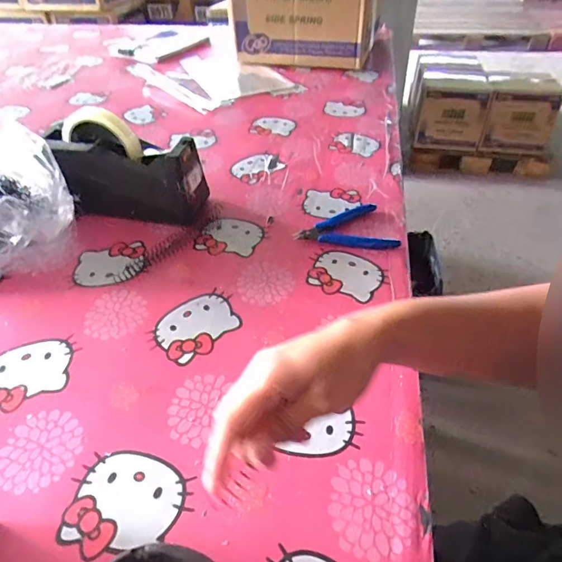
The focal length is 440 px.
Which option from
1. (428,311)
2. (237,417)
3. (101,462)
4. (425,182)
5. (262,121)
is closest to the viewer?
(237,417)

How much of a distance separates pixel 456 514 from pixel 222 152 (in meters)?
1.057

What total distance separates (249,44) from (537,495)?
1.333m

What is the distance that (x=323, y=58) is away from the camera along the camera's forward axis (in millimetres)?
959

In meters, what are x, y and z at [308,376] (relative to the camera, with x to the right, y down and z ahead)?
(0.016, 0.056, 0.260)

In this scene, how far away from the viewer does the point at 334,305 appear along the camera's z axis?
18.30 inches

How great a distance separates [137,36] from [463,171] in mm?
1700

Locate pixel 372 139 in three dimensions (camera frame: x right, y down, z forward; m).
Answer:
(0.153, -0.235, 0.736)

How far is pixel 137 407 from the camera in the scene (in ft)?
1.244

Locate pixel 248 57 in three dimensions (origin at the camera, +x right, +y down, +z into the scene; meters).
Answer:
(-0.075, -0.512, 1.016)

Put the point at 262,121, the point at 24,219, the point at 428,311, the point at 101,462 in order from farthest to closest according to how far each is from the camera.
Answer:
the point at 262,121 > the point at 24,219 > the point at 101,462 > the point at 428,311

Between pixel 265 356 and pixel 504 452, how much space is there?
114.3 centimetres

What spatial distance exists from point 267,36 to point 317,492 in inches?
37.86

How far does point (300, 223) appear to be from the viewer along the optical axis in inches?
22.25

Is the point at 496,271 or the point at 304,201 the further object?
the point at 496,271

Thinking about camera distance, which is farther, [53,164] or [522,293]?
[53,164]

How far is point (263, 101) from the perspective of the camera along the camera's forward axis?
86.2cm

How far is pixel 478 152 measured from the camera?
2230mm

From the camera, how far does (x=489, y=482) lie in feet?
3.801

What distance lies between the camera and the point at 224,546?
11.89 inches

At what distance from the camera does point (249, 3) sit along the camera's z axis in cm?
95.8

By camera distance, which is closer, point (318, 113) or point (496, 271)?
point (318, 113)

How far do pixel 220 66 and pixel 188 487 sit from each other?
0.975 m
